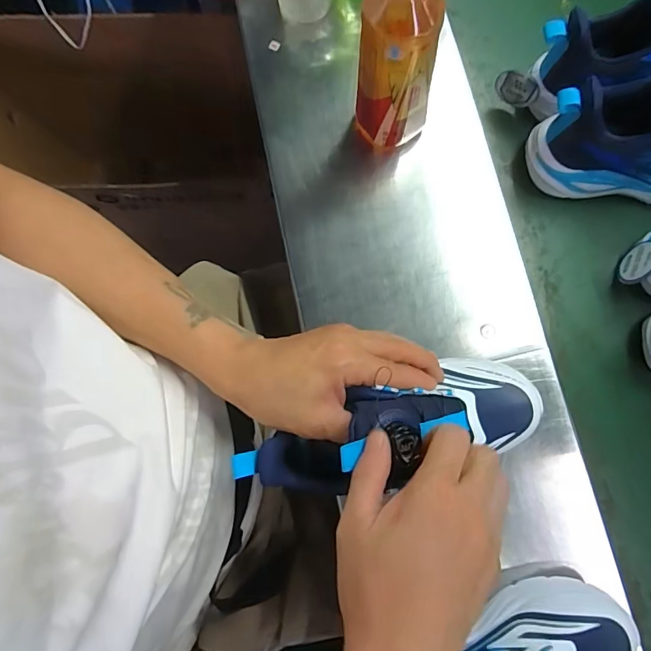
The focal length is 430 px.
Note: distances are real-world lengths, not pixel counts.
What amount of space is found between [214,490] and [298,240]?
0.247m

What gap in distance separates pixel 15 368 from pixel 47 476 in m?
0.061

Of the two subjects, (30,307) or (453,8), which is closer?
(30,307)

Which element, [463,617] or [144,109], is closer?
[463,617]

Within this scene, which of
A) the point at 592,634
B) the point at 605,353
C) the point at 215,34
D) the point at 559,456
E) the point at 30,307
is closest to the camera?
the point at 30,307

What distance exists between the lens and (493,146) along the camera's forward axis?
18.64 inches

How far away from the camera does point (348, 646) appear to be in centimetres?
22.6

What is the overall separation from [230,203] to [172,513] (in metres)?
0.601

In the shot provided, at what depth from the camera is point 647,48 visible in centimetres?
36.9

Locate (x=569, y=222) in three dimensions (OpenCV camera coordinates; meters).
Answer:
(0.279, -0.117, 0.452)

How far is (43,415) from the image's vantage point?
0.267m

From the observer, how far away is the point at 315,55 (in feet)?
1.628

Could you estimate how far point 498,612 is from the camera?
0.347 meters

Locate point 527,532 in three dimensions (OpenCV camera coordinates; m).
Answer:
(0.186, 0.187, 0.374)

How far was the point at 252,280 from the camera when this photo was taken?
24.29 inches

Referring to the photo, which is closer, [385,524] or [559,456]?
[385,524]

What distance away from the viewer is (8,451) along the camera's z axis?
23.0 cm

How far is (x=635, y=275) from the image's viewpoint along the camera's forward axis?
0.409 meters

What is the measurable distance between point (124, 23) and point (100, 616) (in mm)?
937

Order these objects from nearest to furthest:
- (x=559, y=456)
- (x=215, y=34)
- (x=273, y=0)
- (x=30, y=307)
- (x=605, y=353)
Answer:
(x=30, y=307) < (x=559, y=456) < (x=605, y=353) < (x=273, y=0) < (x=215, y=34)

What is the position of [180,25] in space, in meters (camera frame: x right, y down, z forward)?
(-0.260, -0.552, 0.807)

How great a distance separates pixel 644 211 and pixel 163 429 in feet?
1.746

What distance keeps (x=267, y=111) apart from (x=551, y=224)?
13.48 inches
